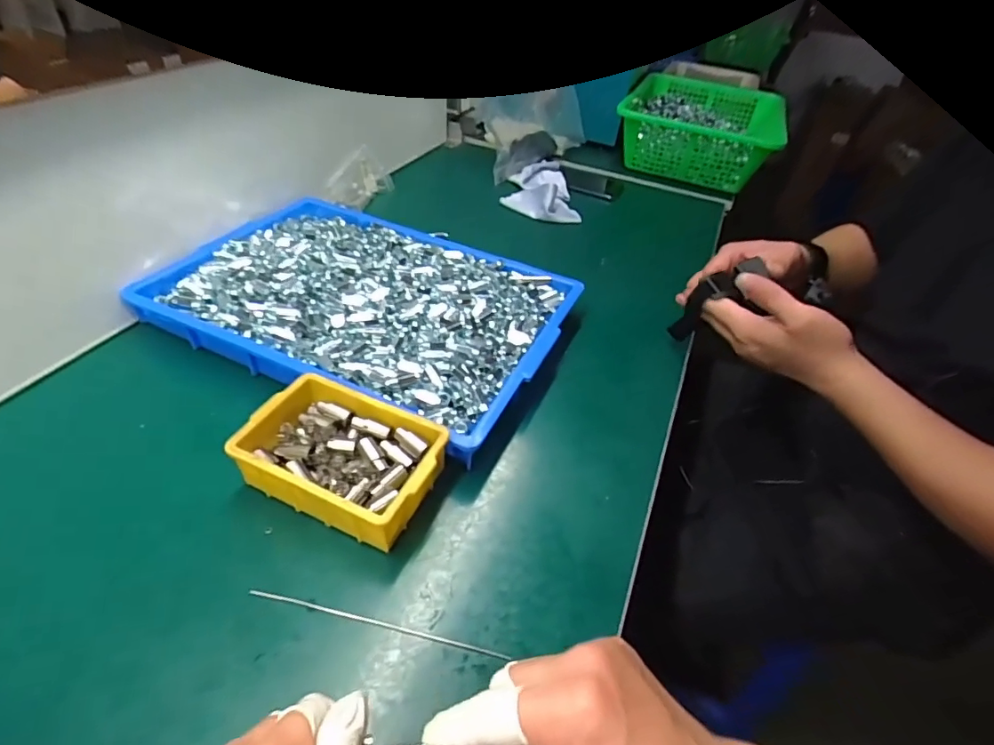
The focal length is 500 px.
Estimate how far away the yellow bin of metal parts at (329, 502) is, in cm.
42.2
